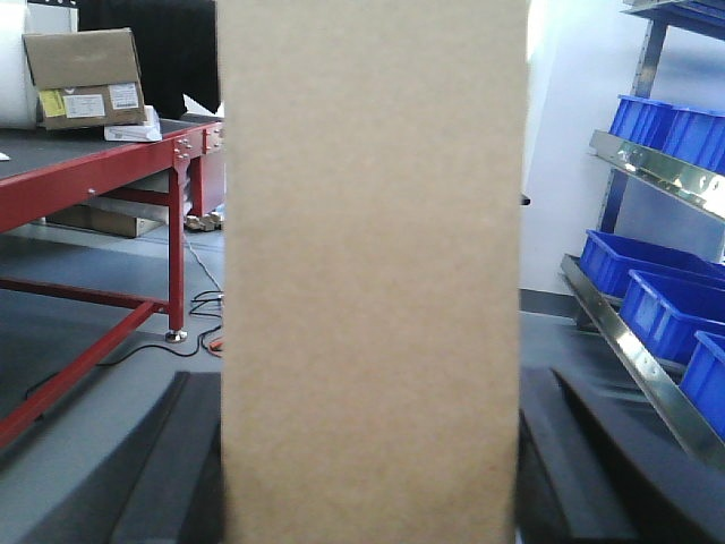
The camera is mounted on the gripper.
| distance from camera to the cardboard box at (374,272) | 3.4 inches |
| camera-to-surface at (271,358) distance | 3.3 inches |
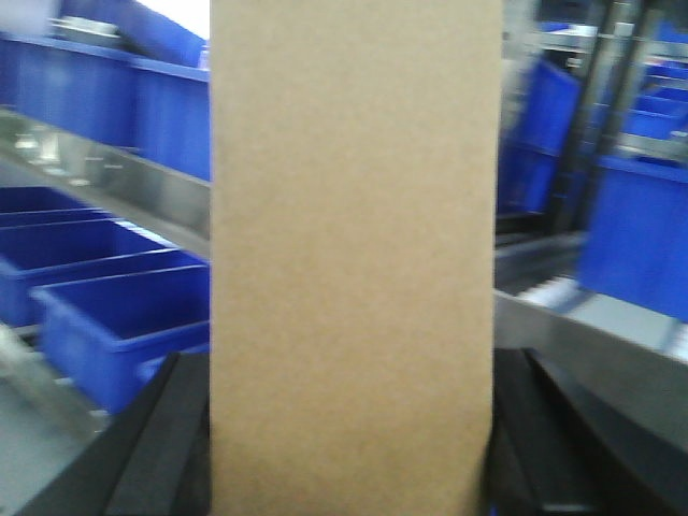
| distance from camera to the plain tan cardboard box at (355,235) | 4.0 inches |
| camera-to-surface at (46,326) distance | 48.0 inches |
